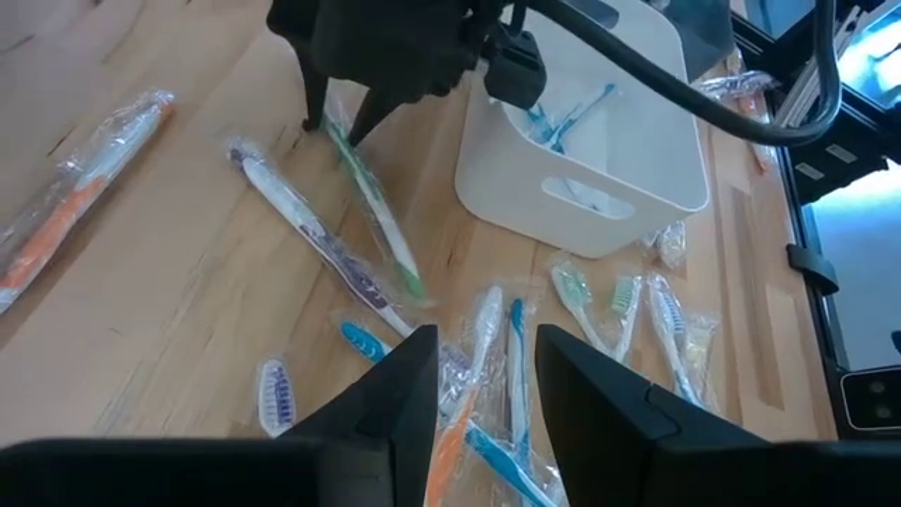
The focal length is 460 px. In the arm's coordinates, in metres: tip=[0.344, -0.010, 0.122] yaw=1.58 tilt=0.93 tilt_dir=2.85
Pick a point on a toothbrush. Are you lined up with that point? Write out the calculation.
Toothbrush: pixel (368, 183)
Where the gripper would land if lowered vertically: (376, 428)
Gap right in the image ~ -0.018 m
Gap up in the image ~ 0.138 m
Image right, in the arm's axes = (cos(yaw), sin(yaw)) = (cos(1.58), sin(1.58)) = (-0.009, 1.000)
Image up, in the arm's axes = (-sin(yaw), cos(yaw)) = (-1.000, -0.009)
Move = gap right * image right + gap up * image up = -0.018 * (-0.009, 1.000) + 0.138 * (-1.000, -0.009) = (-0.138, -0.019) m
New position = tip + move = (0.344, -0.010) + (-0.138, -0.019) = (0.206, -0.029) m
Length of the move = sqrt((-0.138)**2 + (-0.019)**2) = 0.139 m
Lined up (within 0.02 m)? 0.139 >= 0.02, so no
